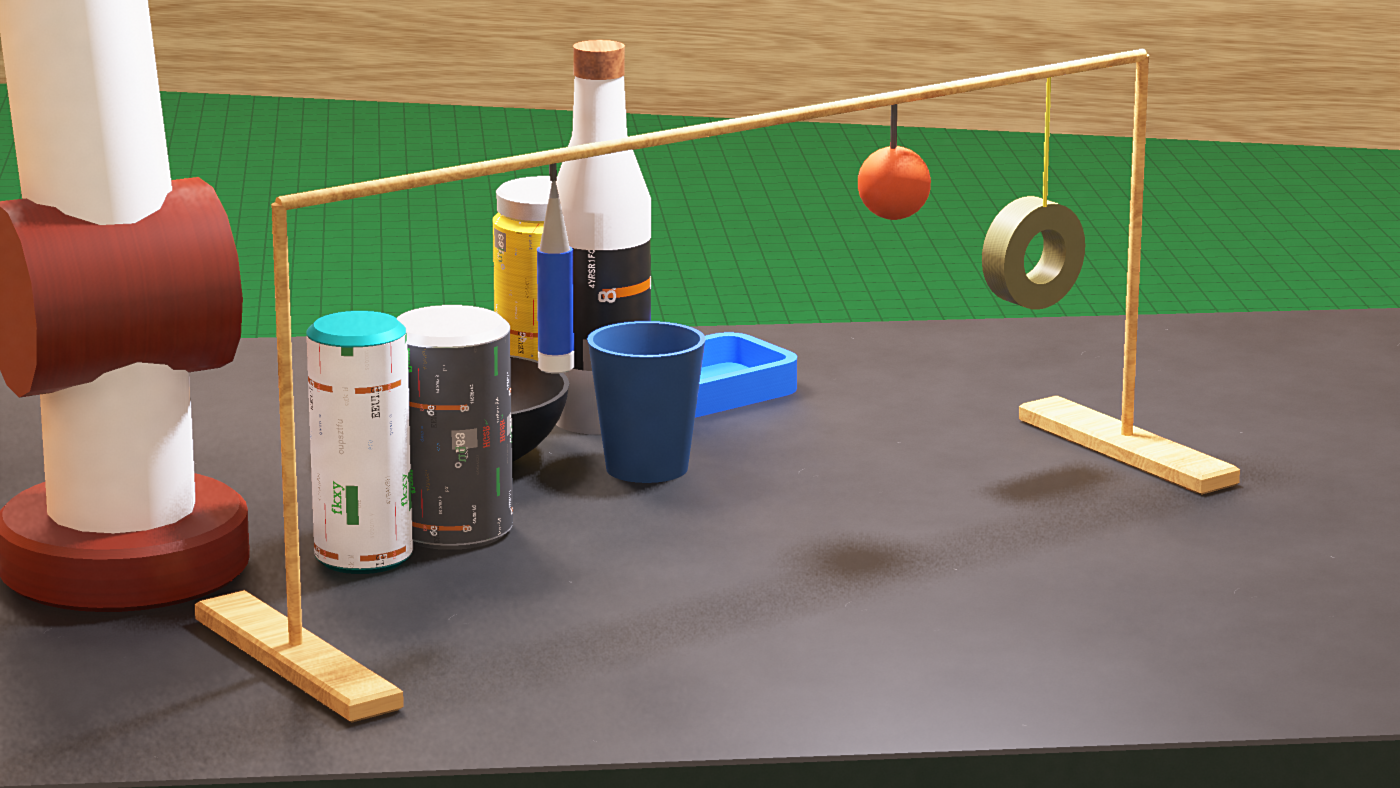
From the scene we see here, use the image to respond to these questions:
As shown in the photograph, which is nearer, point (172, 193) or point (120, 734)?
point (120, 734)

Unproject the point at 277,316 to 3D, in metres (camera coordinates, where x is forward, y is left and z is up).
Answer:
(1.693, 0.205, 0.038)

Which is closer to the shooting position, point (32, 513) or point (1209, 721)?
point (1209, 721)

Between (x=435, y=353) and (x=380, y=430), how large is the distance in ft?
0.177

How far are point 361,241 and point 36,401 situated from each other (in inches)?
111.58

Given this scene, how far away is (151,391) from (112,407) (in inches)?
0.86

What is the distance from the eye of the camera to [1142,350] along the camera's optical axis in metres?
2.248

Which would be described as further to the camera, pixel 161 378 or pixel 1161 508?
pixel 1161 508

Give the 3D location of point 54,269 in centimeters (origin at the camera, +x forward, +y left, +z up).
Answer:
(176.7, 32.7, 6.3)

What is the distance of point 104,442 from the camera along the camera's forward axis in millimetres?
1816

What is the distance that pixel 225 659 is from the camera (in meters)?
1.760

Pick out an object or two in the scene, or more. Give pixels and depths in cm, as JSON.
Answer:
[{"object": "ball", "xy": [894, 183], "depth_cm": 188.0}, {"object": "can", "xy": [359, 441], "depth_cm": 184.4}]

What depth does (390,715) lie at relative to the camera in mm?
1694

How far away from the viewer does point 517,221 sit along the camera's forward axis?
2.131 metres

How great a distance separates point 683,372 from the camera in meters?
1.988

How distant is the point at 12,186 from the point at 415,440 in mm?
3497

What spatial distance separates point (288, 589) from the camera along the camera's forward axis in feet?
5.701

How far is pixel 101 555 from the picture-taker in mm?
1808
